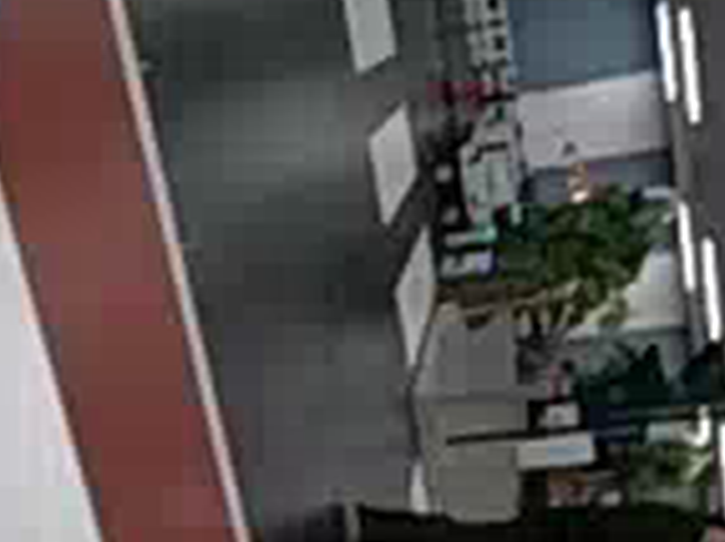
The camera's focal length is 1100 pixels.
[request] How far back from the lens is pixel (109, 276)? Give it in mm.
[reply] 2753 millimetres.
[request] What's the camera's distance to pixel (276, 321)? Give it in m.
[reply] 4.136 metres.
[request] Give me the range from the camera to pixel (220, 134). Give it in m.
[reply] 3.826 metres.
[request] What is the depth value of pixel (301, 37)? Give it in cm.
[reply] 531.6 centimetres.
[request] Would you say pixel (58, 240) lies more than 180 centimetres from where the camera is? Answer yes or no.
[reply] Yes.
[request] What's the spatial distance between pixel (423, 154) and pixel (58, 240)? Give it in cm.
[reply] 665.7 centimetres.
